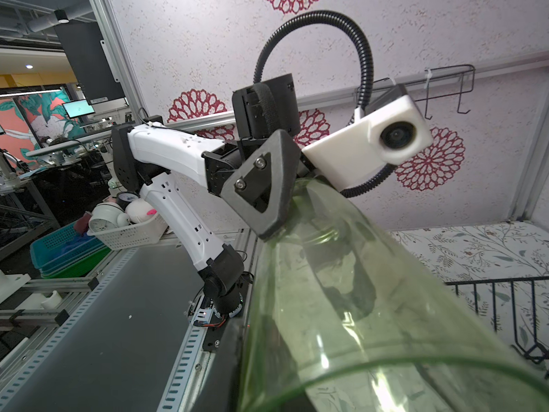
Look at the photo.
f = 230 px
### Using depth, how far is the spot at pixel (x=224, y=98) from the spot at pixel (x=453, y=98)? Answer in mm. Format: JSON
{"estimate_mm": 578}

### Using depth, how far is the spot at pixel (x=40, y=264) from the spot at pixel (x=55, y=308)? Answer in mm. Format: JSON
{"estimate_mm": 741}

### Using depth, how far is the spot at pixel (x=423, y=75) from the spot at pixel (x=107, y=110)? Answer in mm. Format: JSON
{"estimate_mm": 929}

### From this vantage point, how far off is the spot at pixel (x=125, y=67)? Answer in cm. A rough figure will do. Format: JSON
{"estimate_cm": 60}

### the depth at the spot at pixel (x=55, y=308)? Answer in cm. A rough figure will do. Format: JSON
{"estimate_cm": 58}

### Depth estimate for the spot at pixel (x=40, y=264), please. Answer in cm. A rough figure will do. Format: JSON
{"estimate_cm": 105}

